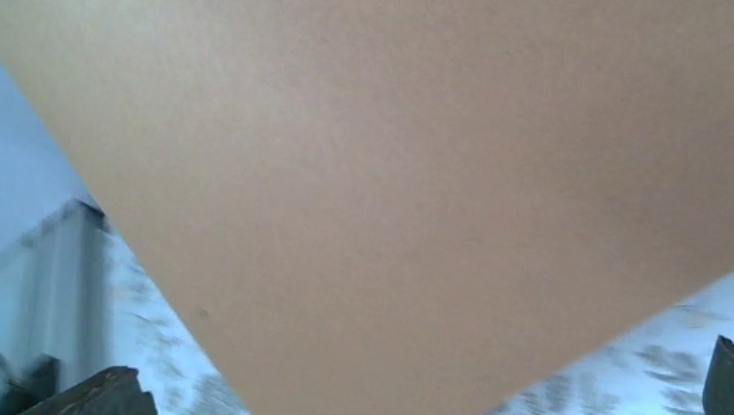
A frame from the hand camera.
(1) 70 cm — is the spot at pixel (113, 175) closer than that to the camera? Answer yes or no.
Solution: yes
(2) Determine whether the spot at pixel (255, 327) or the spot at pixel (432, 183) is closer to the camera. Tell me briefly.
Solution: the spot at pixel (432, 183)
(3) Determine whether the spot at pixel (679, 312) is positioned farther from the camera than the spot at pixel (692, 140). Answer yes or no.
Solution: yes
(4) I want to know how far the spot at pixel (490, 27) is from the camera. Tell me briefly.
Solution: It's 22.3 cm away.
